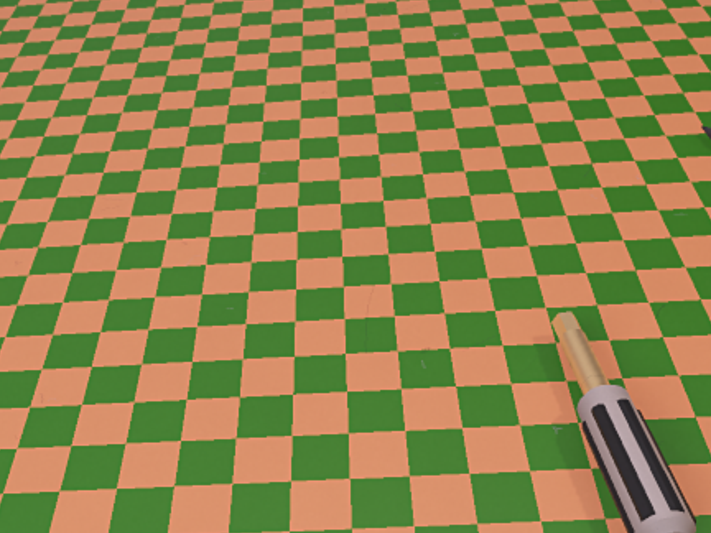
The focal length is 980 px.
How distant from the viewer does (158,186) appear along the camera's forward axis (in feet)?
1.50

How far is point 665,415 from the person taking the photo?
33.5 cm

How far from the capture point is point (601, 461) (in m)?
0.31

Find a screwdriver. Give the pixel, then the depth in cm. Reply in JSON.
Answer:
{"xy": [626, 453], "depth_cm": 30.1}

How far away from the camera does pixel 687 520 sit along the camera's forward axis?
0.28 m

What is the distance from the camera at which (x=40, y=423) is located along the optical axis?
0.34m

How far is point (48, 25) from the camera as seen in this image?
60.5cm

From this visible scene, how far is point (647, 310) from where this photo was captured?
375mm
